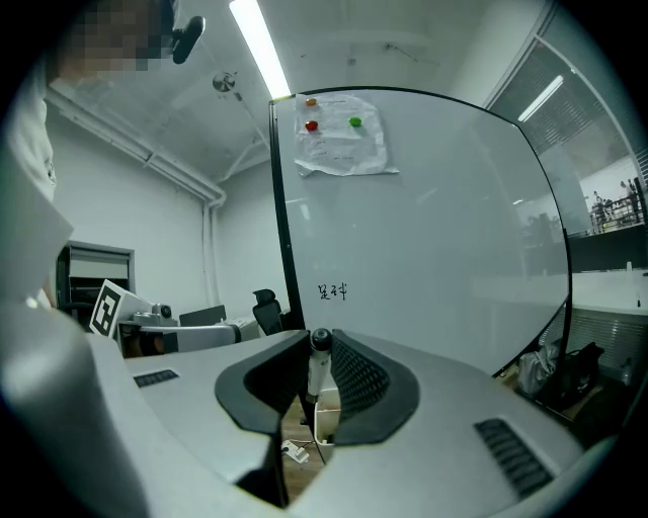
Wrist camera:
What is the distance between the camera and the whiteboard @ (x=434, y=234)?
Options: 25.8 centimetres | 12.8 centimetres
25.8 centimetres
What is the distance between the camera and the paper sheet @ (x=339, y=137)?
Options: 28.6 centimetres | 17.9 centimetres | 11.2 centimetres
28.6 centimetres
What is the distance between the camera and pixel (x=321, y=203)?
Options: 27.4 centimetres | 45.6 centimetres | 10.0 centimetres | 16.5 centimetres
27.4 centimetres
